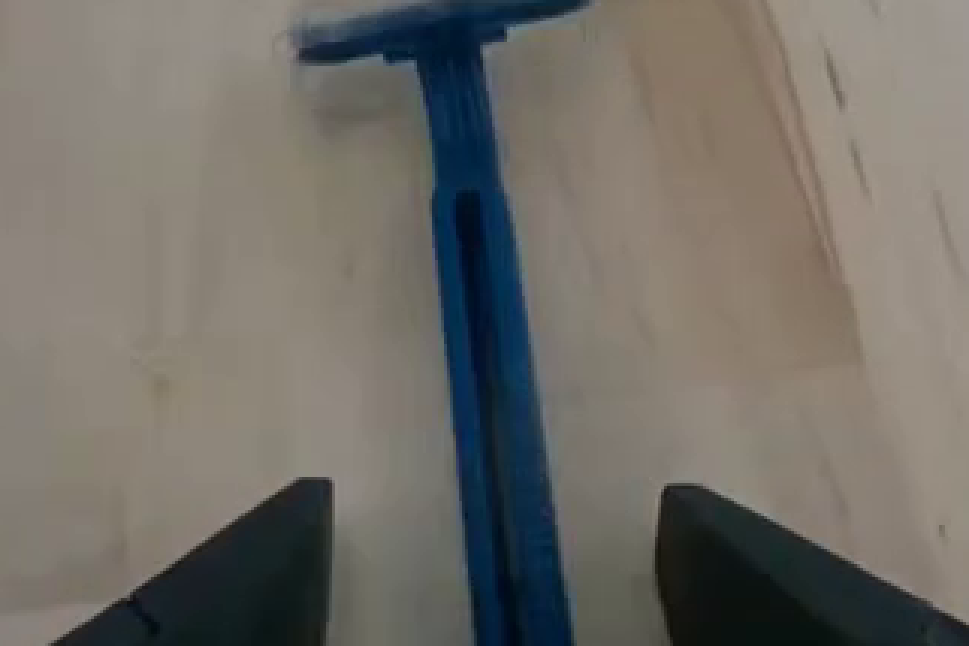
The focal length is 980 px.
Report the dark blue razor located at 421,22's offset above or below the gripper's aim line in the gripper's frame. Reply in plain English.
It's 5.1 centimetres up.
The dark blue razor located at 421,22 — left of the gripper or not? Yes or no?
yes
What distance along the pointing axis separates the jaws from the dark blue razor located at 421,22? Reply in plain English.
The dark blue razor located at 421,22 is 4.3 centimetres ahead.
